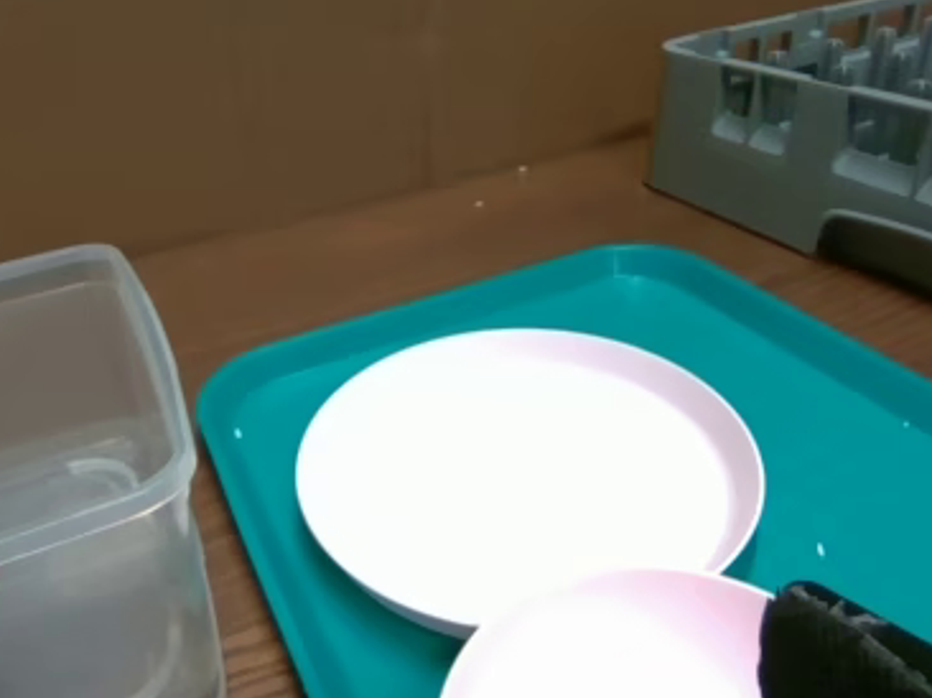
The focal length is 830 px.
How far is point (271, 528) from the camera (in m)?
0.344
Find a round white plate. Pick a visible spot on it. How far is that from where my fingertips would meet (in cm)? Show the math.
Where the fingertips would meet: pixel (362, 616), depth ~ 9.5 cm
Round white plate: pixel (525, 459), depth ~ 36.0 cm
Ahead = object depth - fingertip depth = 36.0 - 9.5 = 26.5 cm
Right of the fingertips ~ 6.8 cm
Down from the fingertips ~ 2.5 cm
Total distance = sqrt(ahead**2 + right**2 + down**2) = sqrt(26.5**2 + 6.8**2 + 2.5**2) = 27.5 cm
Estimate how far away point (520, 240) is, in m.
0.571
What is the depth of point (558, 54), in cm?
65.9
